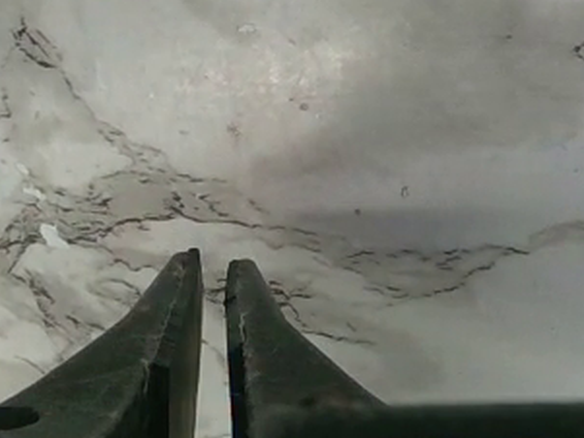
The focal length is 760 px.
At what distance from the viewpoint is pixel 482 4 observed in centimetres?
13.2

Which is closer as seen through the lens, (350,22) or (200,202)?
(350,22)

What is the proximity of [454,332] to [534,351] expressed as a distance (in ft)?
0.052

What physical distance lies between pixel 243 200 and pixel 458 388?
62mm

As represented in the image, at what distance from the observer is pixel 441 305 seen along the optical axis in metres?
0.162

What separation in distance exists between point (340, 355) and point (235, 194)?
0.146ft

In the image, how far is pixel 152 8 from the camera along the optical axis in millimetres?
155

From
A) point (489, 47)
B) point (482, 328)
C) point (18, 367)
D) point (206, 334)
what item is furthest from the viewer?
point (18, 367)

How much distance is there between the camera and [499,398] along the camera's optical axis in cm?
16.6

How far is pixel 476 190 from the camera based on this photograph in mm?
147

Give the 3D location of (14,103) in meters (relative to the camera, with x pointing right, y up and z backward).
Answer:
(-0.068, 0.028, -0.181)

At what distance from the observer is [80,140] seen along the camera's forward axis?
0.584ft

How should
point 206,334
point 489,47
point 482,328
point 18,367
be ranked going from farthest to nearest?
point 18,367 → point 206,334 → point 482,328 → point 489,47

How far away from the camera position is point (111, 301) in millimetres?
198

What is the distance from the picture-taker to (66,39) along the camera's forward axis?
0.167 meters

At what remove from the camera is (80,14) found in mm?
162

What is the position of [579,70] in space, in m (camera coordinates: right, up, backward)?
(0.049, 0.025, -0.131)

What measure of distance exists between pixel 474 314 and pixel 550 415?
5.02 inches

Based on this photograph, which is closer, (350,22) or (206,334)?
(350,22)

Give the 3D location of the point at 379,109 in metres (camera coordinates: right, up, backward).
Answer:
(0.017, 0.021, -0.147)

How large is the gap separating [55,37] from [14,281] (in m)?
0.075

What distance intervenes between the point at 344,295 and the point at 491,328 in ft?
0.104

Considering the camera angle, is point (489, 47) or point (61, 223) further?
point (61, 223)
